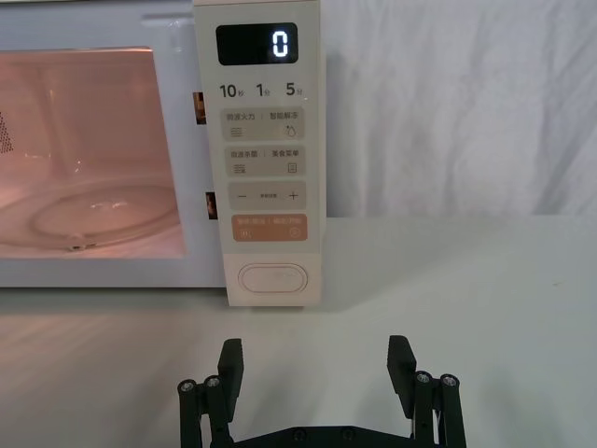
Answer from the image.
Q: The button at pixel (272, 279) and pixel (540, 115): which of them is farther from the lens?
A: pixel (540, 115)
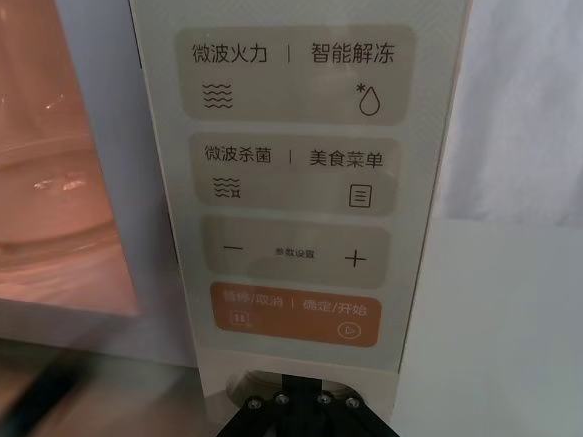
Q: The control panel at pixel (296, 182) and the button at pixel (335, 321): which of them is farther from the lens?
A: the button
